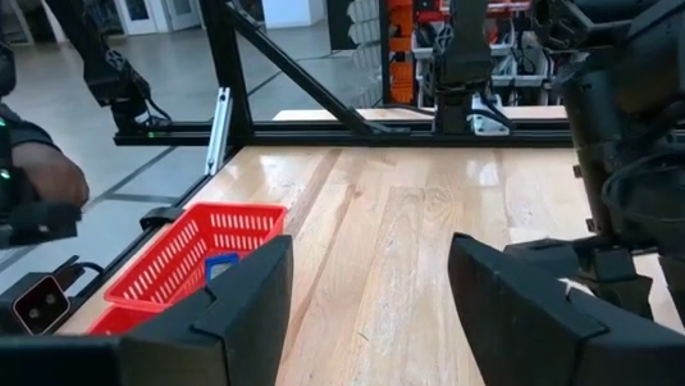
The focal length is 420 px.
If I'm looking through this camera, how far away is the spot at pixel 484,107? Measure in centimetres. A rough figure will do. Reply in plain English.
The estimated depth of the spot at pixel 484,107 from the camera is 65 centimetres.
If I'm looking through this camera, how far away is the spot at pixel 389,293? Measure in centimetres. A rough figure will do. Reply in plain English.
The estimated depth of the spot at pixel 389,293 from the camera is 39 centimetres.
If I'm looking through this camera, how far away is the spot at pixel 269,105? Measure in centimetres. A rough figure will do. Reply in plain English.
The estimated depth of the spot at pixel 269,105 from the camera is 318 centimetres.
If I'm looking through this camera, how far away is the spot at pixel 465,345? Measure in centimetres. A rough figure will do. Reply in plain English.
The estimated depth of the spot at pixel 465,345 from the camera is 33 centimetres.
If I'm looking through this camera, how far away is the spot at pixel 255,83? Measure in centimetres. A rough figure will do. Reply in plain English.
The estimated depth of the spot at pixel 255,83 from the camera is 372 centimetres.
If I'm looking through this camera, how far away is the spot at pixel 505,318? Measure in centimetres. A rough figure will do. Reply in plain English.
The estimated depth of the spot at pixel 505,318 from the camera is 8 centimetres.
